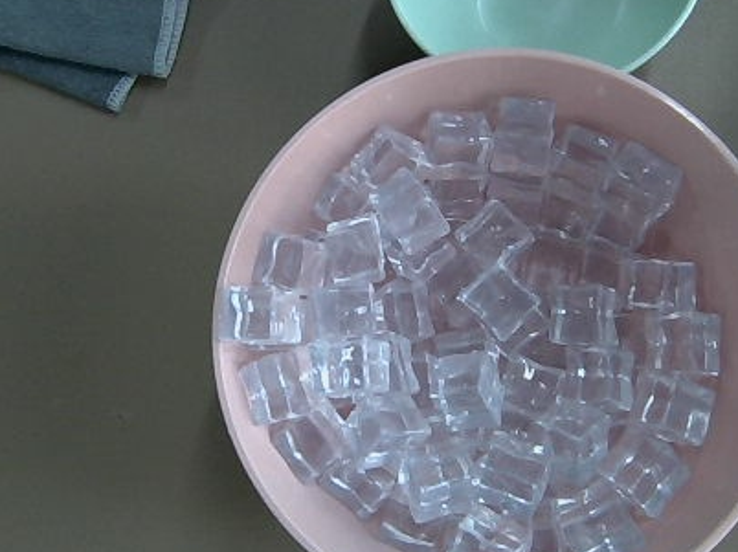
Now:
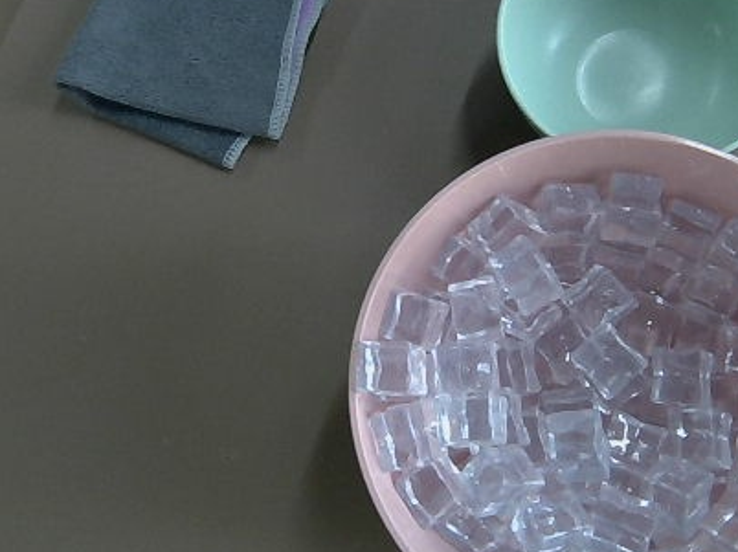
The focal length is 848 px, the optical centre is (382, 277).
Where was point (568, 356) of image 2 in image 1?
[461, 297]
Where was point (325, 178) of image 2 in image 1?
[217, 118]
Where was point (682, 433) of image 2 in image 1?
[582, 374]
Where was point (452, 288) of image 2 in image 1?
[331, 228]
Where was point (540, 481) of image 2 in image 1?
[425, 430]
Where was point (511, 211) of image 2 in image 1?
[390, 142]
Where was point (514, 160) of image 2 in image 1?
[393, 84]
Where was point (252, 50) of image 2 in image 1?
out of view
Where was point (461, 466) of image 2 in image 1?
[345, 416]
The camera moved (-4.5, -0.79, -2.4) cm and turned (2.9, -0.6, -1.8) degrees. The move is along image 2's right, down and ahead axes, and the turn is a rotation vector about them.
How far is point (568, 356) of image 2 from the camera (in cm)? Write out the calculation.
In image 1: (461, 297)
Lens distortion: small
With the camera's turn undone = (461, 297) rotated by (-2.9, 0.6, 1.8) degrees = (469, 343)
Parallax in x = 469 - 568 = -99 px
Pixels from centre = 469 - 382 = 87 px
Depth = (focal length × move right - pixels from centre × move ahead) / parallax = (848 × (-4.5) - 87 × (-2.4)) / (-99) = (-3816 - (-208.8)) / (-99) = -3607.2 / (-99) = 36.4 cm
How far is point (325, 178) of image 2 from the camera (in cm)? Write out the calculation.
In image 1: (217, 118)
Lens distortion: small
With the camera's turn undone = (217, 118) rotated by (-2.9, 0.6, 1.8) degrees = (232, 157)
Parallax in x = 232 - 325 = -93 px
Pixels from centre = 232 - 382 = -150 px
Depth = (focal length × move right - pixels from centre × move ahead) / parallax = (848 × (-4.5) - (-150) × (-2.4)) / (-93) = (-3816 - 360) / (-93) = -4176 / (-93) = 44.9 cm
